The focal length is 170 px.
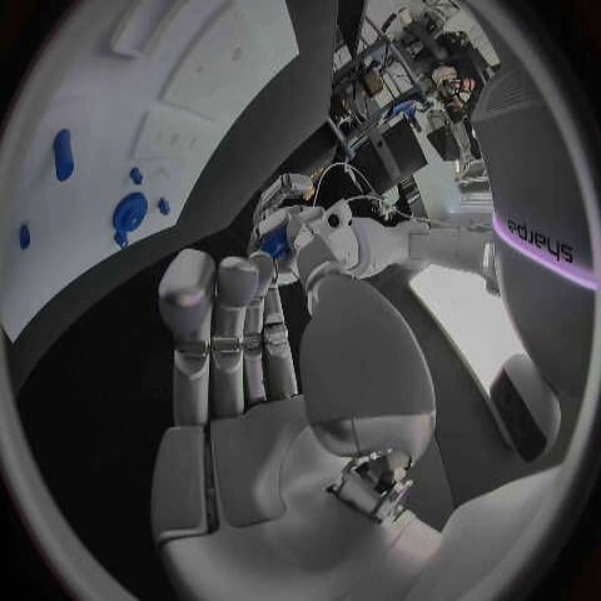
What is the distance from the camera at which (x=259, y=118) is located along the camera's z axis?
0.255 metres

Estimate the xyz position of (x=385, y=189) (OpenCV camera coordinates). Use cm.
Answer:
(64.3, -62.8, 100.8)

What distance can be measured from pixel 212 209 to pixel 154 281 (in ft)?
1.422

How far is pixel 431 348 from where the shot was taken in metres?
1.337

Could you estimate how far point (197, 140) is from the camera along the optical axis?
0.185 metres

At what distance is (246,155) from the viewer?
1.135ft

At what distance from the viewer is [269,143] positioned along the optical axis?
0.376 metres

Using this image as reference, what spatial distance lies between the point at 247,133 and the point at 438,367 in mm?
1875

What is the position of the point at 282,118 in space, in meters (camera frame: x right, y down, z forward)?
(-0.030, -0.338, 0.305)

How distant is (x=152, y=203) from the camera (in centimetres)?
20.1

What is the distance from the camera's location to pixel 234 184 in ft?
1.411

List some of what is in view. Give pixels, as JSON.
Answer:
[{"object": "board", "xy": [75, 251]}]

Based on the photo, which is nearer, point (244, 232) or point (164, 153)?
point (164, 153)

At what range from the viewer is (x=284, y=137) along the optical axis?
1.306 feet

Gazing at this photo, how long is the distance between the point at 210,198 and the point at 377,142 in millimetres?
1135

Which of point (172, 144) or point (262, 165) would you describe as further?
point (262, 165)

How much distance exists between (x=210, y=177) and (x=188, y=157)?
0.111 metres

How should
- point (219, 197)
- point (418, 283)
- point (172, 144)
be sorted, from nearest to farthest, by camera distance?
point (172, 144) < point (219, 197) < point (418, 283)
